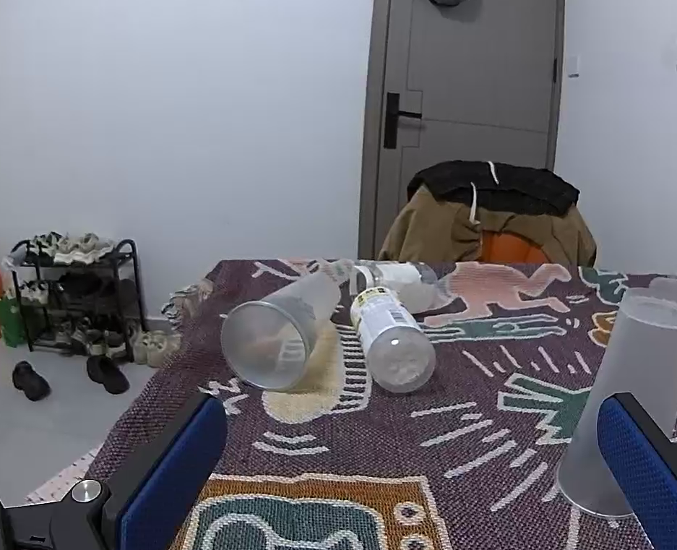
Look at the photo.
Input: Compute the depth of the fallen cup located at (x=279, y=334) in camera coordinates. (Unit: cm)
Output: 39.7 centimetres, roughly.
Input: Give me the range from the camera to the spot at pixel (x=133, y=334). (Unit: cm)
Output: 188.9 centimetres or so.
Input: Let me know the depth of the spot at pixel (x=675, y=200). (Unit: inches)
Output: About 42.0 inches from the camera.
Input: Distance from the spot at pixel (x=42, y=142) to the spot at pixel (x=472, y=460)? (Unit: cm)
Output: approx 222.8 centimetres
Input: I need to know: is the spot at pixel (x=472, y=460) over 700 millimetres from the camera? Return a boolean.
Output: False
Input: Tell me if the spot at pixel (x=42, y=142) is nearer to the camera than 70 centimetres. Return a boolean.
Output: False
